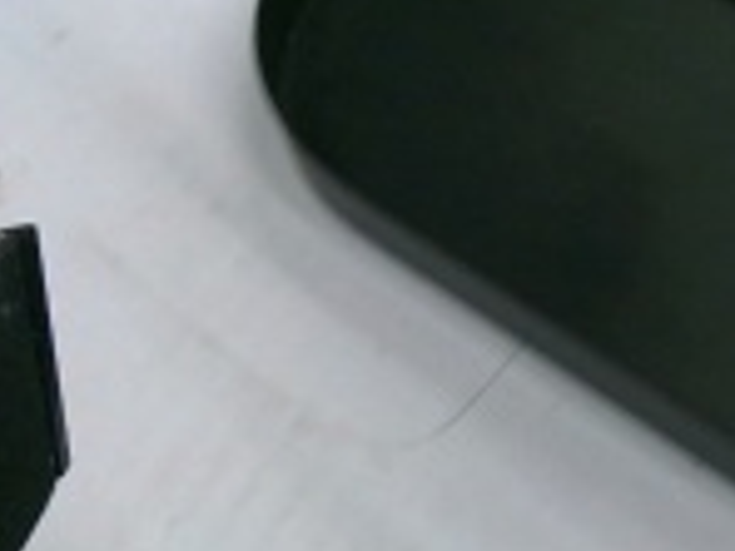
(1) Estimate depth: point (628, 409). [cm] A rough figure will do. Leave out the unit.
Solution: 27
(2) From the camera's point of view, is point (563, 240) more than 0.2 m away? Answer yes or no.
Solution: yes
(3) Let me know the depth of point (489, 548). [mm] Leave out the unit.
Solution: 263
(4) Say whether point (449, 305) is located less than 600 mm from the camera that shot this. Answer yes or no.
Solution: yes
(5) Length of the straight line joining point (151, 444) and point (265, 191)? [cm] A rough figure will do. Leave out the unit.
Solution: 8
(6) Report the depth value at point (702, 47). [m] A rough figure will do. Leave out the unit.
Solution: 0.32
